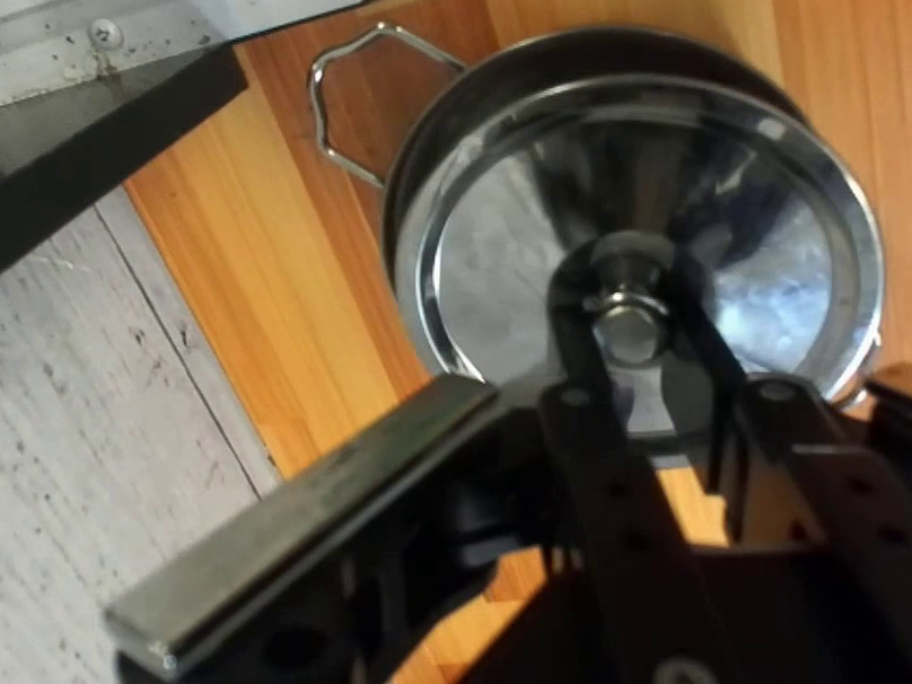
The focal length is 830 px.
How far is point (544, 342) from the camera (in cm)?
17.8
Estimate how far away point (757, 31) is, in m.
0.18
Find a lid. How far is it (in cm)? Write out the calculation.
Position in the image: (655, 163)
Endpoints: (400, 221), (880, 242)
Apparent size = √((880 − 400)² + (242 − 221)²) = 480 px
True size ≈ 9.5 cm
Depth = focal length × true size ÷ apparent size = 830 × 9.5 ÷ 480 = 16.4 cm
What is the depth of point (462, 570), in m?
0.12
